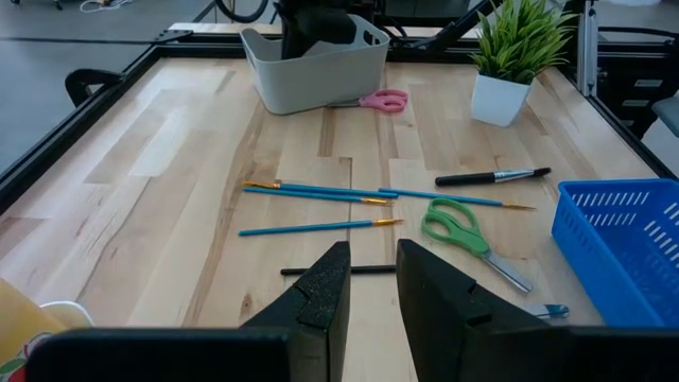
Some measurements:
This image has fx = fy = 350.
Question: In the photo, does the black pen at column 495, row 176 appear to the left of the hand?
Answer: no

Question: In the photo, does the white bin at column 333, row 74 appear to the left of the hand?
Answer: yes

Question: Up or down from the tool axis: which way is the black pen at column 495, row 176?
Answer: down

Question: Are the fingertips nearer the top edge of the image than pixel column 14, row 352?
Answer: yes

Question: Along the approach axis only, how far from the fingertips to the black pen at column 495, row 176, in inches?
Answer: approximately 10.9 in

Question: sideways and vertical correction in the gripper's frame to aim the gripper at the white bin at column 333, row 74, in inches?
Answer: 0.9 in left and 1.9 in up

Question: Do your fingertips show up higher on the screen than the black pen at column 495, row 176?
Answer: no

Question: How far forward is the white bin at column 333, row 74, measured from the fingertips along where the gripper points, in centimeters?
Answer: approximately 40.6 cm

